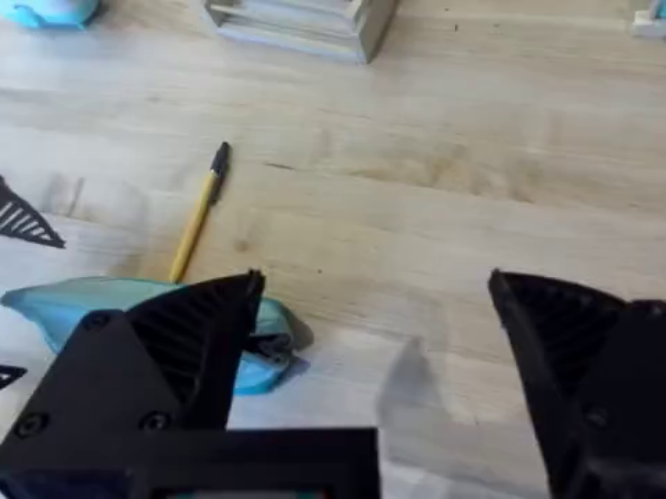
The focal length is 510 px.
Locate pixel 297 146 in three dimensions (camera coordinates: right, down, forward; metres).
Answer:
(-0.034, -0.100, 0.494)

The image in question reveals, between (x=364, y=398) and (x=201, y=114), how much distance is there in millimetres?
332

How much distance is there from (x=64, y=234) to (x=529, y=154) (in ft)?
1.510

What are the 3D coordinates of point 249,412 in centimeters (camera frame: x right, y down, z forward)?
(-6.9, 13.6, 43.1)

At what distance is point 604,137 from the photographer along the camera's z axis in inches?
16.36

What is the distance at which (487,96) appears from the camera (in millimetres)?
456

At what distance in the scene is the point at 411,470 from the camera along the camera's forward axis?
382 mm

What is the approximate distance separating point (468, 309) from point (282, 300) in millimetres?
161

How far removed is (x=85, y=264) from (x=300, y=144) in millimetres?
243

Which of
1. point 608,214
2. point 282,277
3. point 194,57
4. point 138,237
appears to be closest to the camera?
point 608,214

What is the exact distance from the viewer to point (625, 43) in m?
0.436

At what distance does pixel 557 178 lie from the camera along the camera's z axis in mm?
416

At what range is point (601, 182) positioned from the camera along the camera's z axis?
0.405 m

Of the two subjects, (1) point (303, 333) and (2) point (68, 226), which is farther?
(2) point (68, 226)

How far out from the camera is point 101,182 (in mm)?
546

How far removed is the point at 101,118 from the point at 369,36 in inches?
12.05

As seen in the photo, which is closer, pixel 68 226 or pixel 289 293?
pixel 289 293

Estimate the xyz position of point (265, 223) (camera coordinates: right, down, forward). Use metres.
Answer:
(-0.062, -0.024, 0.479)

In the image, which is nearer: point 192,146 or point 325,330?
point 325,330

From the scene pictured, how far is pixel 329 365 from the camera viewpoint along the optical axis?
0.423 m

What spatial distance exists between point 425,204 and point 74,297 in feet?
0.982

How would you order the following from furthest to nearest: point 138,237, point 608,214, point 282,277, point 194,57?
point 194,57 → point 138,237 → point 282,277 → point 608,214

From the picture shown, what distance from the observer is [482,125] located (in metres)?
0.448
